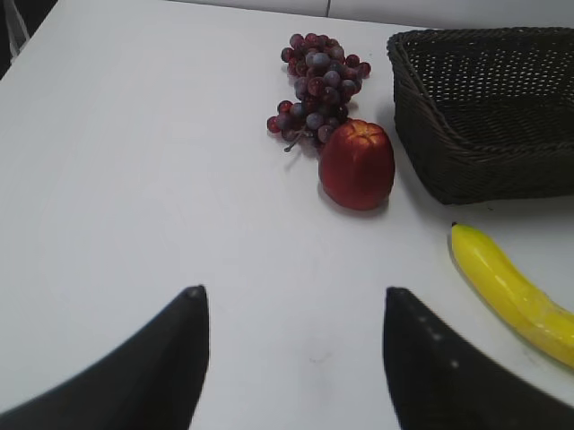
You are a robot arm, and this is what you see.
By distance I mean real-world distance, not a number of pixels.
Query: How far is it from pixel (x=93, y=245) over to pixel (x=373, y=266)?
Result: 24.8 cm
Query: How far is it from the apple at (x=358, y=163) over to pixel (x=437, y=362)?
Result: 32.9 cm
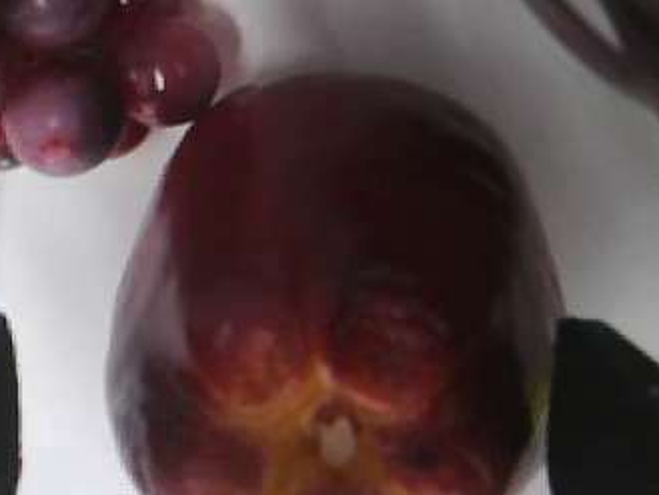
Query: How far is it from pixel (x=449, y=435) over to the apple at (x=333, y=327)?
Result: 1.7 cm
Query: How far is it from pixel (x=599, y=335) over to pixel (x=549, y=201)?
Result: 7.8 cm
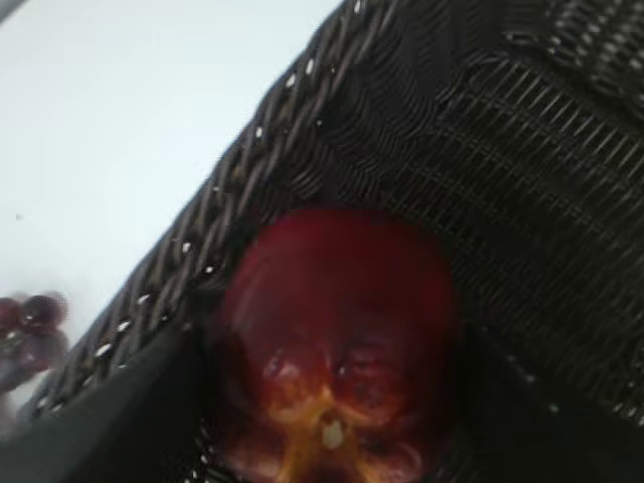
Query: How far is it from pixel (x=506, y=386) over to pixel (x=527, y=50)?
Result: 14.2 cm
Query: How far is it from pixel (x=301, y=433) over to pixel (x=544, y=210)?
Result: 13.4 cm
